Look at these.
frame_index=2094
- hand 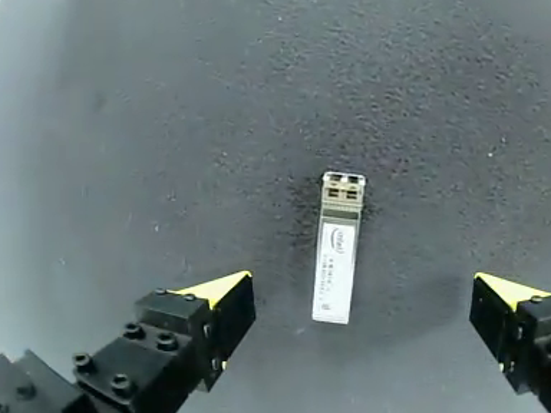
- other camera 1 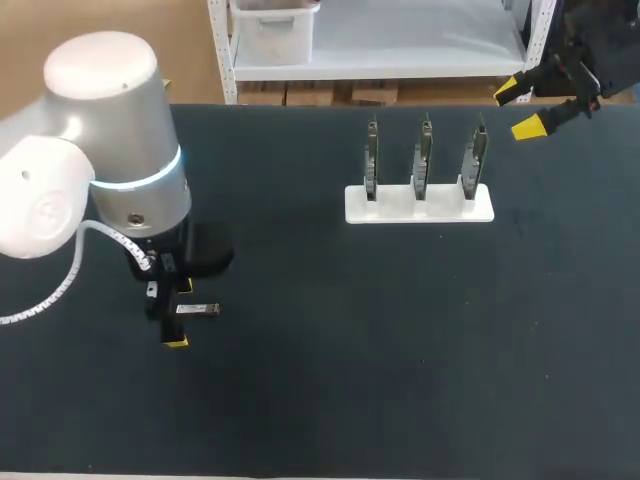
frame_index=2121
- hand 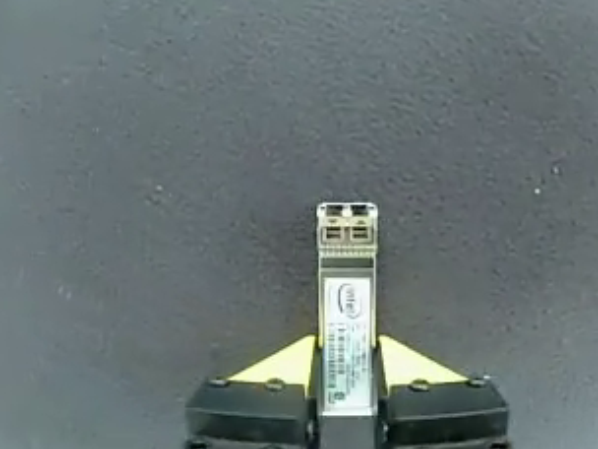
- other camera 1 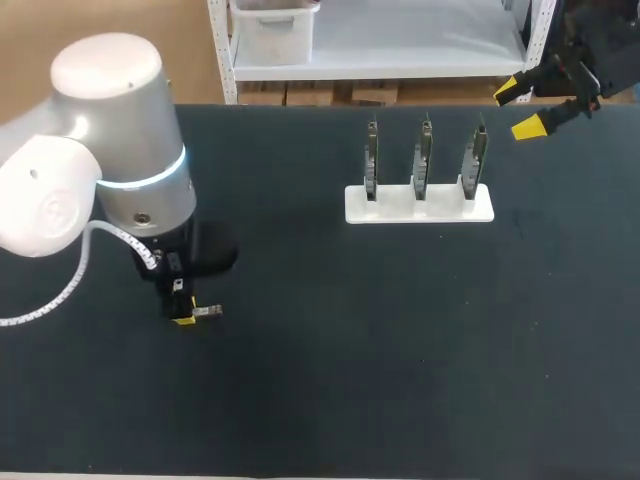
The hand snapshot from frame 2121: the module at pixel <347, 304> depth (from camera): 99 mm.
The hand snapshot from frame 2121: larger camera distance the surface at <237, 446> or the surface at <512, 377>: The surface at <512, 377>.
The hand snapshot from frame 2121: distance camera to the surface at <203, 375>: 105 mm.
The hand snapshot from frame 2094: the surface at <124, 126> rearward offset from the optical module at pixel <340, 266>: 24 mm.
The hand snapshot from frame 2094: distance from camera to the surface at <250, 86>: 107 mm.
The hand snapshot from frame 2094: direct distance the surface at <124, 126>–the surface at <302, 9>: 92 mm.
